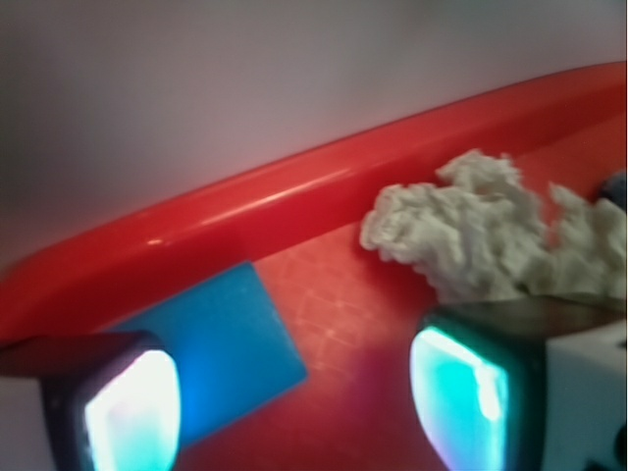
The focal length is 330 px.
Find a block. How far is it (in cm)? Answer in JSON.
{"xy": [225, 344], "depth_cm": 7.6}
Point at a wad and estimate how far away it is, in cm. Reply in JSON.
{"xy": [481, 231], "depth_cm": 6.8}
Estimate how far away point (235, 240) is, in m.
0.080
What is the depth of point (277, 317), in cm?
7.9
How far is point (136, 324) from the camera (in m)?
0.077
